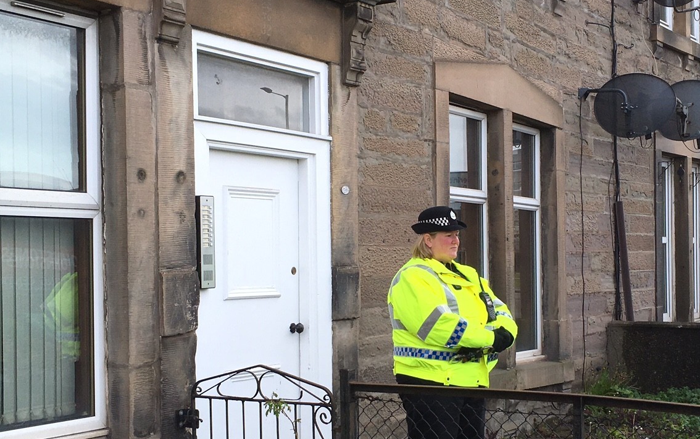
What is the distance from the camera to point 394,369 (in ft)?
18.3

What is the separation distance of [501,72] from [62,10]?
395 centimetres

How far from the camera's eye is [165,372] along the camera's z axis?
15.9ft

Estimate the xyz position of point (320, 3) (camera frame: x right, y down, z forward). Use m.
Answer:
(-0.17, -1.26, 5.94)

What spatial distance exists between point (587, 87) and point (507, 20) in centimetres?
154

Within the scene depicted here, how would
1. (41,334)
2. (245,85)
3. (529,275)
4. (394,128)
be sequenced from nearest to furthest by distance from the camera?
(41,334)
(245,85)
(394,128)
(529,275)

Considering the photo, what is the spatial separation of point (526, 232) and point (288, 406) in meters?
3.51

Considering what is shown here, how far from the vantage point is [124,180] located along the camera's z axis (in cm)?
469

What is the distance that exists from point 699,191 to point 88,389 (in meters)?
8.88

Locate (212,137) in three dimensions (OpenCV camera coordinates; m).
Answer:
(-0.71, -0.42, 5.23)

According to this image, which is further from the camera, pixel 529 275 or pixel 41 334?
pixel 529 275

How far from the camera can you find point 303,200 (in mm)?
5829

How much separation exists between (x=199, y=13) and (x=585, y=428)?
3.94 meters

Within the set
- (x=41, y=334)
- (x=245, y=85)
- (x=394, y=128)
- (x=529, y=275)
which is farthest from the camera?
(x=529, y=275)

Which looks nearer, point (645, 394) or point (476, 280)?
point (476, 280)

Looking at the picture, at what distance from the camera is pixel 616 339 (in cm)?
921

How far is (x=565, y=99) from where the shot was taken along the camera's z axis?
8741mm

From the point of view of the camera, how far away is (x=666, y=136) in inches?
391

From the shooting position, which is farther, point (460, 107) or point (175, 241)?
point (460, 107)

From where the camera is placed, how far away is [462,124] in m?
7.68

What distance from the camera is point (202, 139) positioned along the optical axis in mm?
5178

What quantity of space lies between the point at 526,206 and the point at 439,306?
12.5 feet

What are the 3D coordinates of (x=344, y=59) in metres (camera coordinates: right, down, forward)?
(-0.03, -0.96, 6.09)
